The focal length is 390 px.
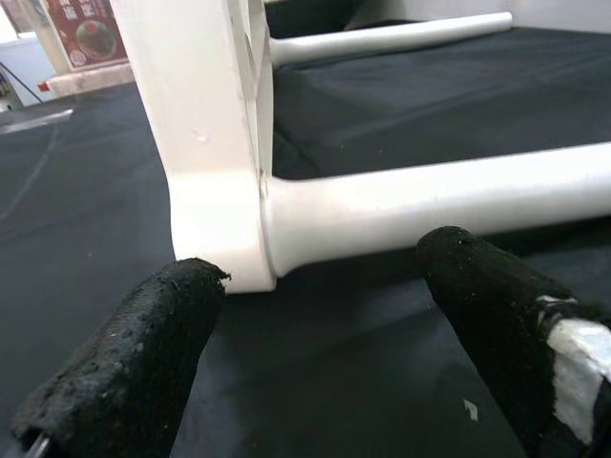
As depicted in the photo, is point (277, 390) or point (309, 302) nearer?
point (277, 390)

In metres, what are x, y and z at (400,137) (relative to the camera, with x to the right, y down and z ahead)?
(0.074, -0.074, 0.318)

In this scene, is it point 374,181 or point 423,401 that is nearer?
point 423,401

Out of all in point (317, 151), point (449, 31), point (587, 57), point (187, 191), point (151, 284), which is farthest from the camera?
point (449, 31)

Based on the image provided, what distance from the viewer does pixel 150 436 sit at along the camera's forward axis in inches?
2.54

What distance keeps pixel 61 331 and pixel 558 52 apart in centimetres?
57.5

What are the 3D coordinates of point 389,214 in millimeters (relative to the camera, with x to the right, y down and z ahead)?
(32, -6, 157)

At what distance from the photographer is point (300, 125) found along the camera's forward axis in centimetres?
38.0

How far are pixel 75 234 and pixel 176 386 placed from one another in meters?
0.23

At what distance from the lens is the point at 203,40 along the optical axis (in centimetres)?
11.0

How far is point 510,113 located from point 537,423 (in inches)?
12.69

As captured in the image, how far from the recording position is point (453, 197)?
0.16m

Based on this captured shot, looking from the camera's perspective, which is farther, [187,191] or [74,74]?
[74,74]

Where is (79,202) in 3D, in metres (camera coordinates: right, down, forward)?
(-0.182, -0.021, 0.306)

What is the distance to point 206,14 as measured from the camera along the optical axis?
0.356 ft

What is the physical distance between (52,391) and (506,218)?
0.530 ft

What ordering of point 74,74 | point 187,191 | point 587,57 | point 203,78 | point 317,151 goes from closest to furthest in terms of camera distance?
point 203,78 → point 187,191 → point 317,151 → point 587,57 → point 74,74

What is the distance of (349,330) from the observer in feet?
0.50

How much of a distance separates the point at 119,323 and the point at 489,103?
37.3 centimetres

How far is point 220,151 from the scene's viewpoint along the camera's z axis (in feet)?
0.44

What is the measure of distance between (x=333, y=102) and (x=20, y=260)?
32.3cm

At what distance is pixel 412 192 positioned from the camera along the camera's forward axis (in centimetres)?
16.1

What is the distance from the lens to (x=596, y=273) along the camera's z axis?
6.17 inches
